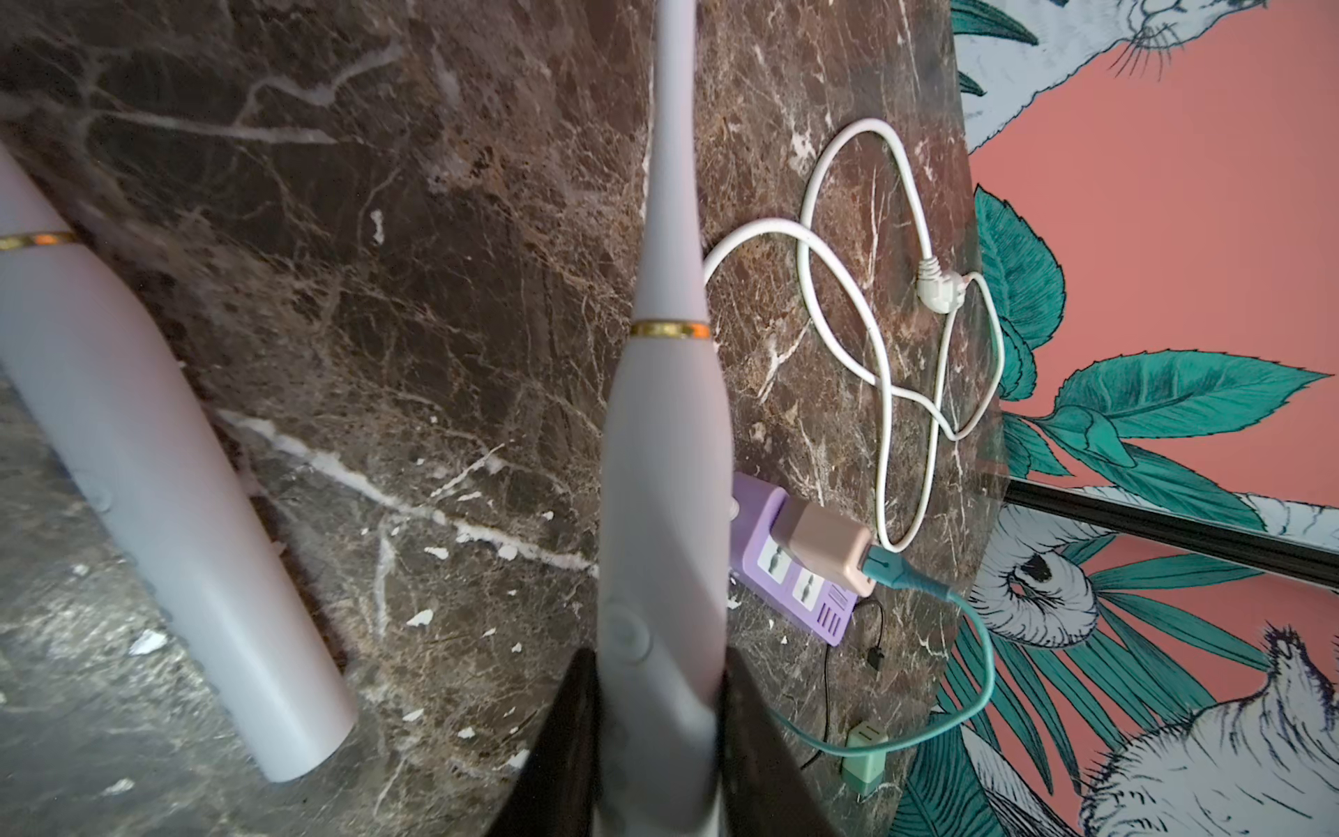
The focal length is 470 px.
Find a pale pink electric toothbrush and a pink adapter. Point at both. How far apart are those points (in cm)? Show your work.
Pale pink electric toothbrush: at (667, 464), depth ≈ 7.3 cm
Pink adapter: at (826, 543), depth ≈ 23.5 cm
Offset in the image plane ≈ 10.0 cm
Depth offset = 23.5 − 7.3 = 16.2 cm
Total distance = √(offset in the image plane² + depth offset²) = √(10.0² + 16.2²) = 19.0 cm
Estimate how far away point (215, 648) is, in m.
0.117
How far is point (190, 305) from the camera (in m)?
0.120
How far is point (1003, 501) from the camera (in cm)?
83.9
